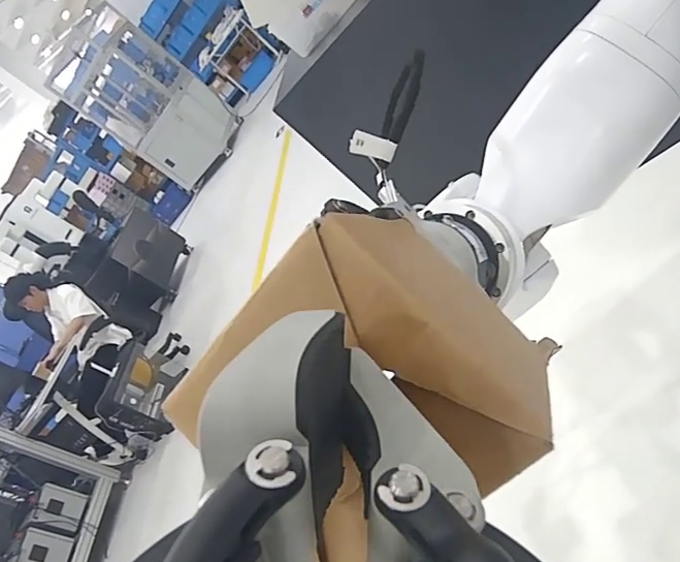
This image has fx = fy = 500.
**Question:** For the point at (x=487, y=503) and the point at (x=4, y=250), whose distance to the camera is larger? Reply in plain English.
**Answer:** It's the point at (x=4, y=250).

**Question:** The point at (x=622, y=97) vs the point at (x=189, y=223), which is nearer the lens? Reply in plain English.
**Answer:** The point at (x=622, y=97).

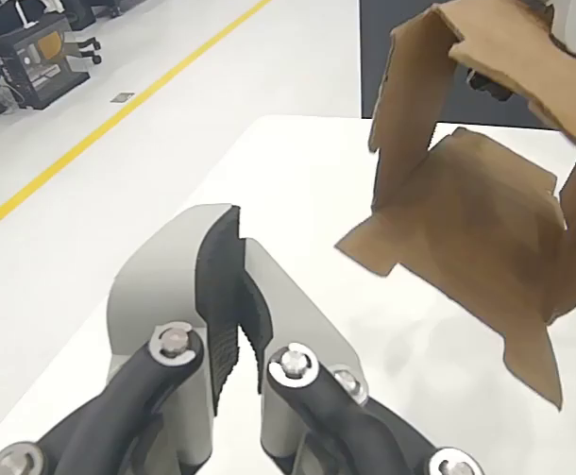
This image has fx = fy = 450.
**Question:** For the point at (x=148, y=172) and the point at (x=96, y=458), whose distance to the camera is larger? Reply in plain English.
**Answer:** It's the point at (x=148, y=172).

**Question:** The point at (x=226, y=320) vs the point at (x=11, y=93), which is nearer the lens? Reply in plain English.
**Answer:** The point at (x=226, y=320).

